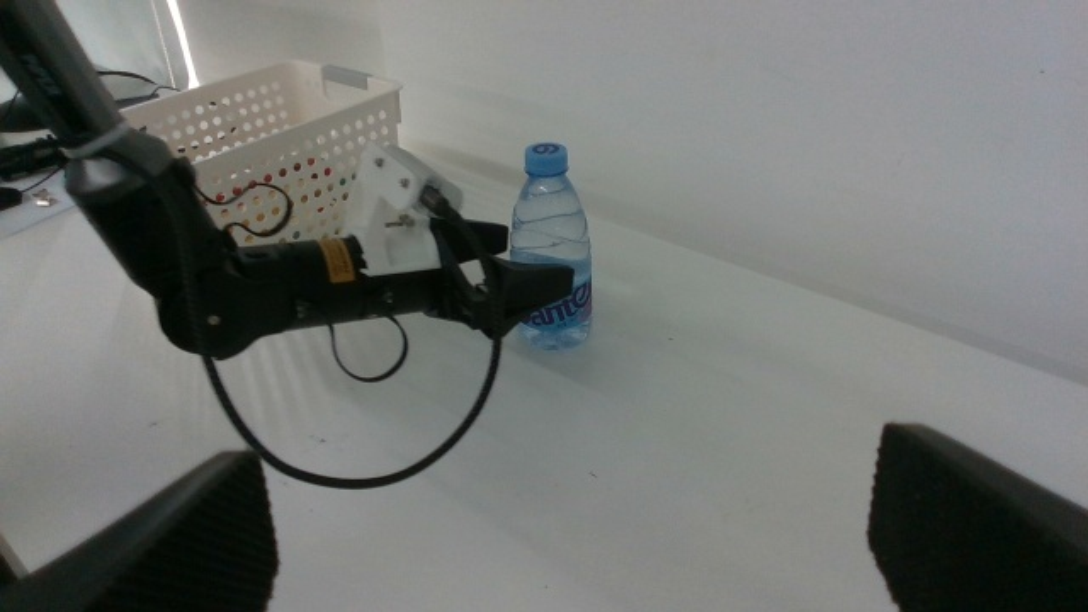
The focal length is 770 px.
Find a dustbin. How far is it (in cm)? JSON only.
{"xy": [257, 109], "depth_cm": 85.9}
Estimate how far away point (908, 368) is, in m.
0.60
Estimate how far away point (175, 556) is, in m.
0.10
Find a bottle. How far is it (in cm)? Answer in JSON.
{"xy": [553, 254], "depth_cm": 58.4}
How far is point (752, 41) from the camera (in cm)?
68.6
